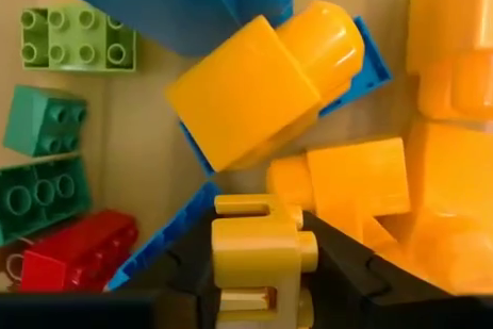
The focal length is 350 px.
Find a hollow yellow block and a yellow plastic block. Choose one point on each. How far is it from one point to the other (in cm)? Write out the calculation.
Hollow yellow block: at (488, 18), depth ≈ 9.9 cm
Yellow plastic block: at (249, 97), depth ≈ 10.2 cm
Offset across the image ≈ 7.2 cm
Depth offset = 10.2 - 9.9 = 0.3 cm
Straight-line distance = sqrt(offset across the image^2 + depth offset^2) = sqrt(7.2^2 + 0.3^2) = 7.2 cm
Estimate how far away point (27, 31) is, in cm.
17.0
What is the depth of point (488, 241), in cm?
11.5
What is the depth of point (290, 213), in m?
0.09
